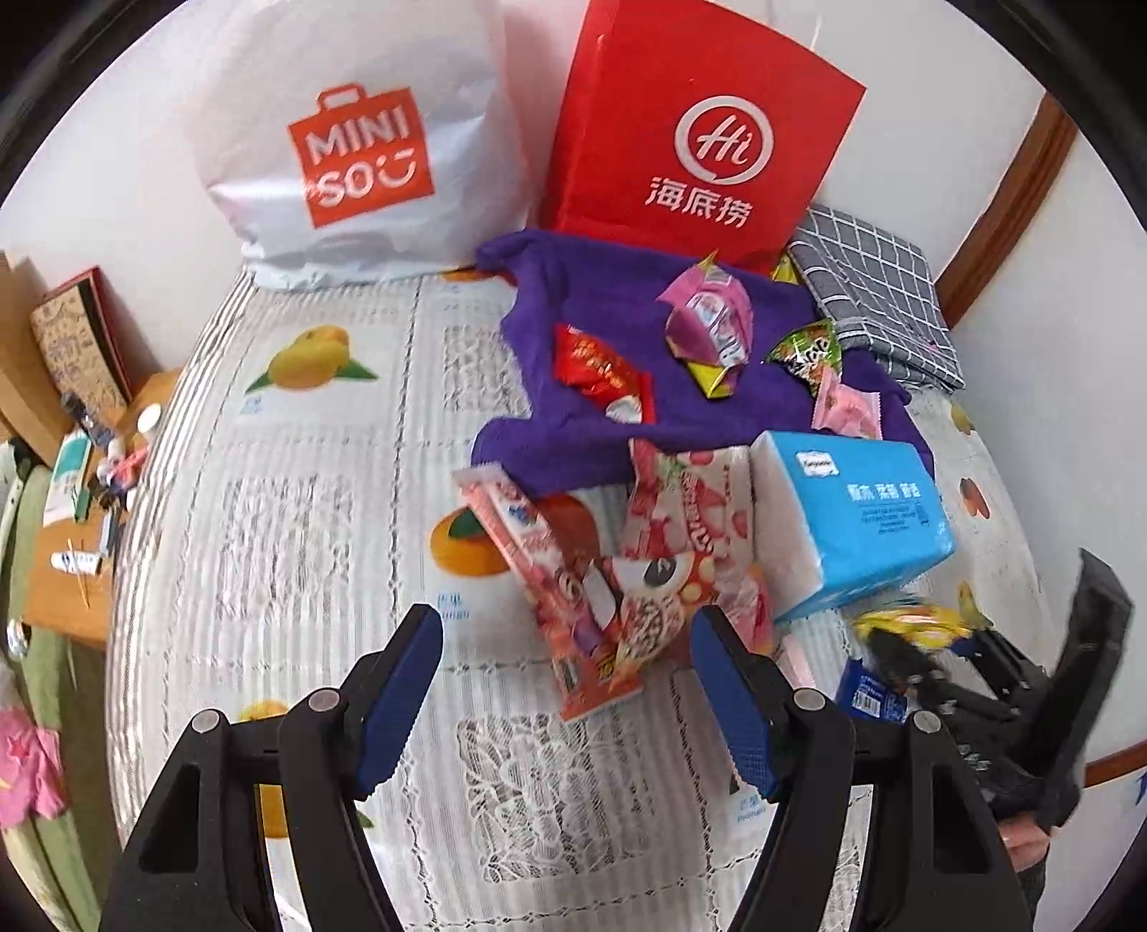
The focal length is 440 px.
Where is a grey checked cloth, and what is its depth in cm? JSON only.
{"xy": [866, 276], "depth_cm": 40.2}
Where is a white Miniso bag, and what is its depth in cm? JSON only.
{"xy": [368, 176], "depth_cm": 21.2}
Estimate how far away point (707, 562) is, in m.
0.162
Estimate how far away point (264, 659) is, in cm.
15.5
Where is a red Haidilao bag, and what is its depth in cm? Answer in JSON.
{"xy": [735, 143], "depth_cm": 24.4}
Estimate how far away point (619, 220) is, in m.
0.316
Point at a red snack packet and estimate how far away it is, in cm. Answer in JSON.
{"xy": [587, 363], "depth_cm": 23.4}
